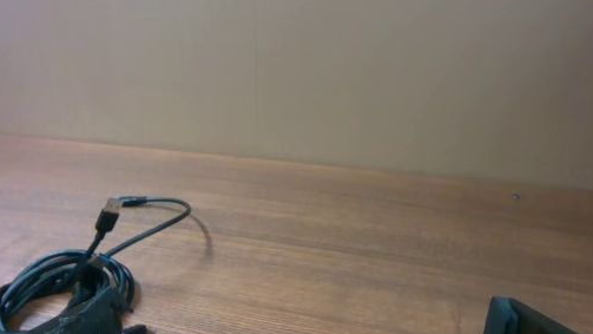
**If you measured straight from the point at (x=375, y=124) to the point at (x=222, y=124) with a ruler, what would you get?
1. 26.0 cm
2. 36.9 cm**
1

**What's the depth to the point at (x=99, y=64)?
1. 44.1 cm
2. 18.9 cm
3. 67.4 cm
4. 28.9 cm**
3

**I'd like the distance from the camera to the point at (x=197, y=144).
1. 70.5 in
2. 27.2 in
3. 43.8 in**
2

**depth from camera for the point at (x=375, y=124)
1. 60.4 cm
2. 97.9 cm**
1

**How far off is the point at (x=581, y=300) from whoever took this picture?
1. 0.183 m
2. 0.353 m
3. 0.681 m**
2

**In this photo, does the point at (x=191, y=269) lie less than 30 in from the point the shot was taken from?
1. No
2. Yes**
2

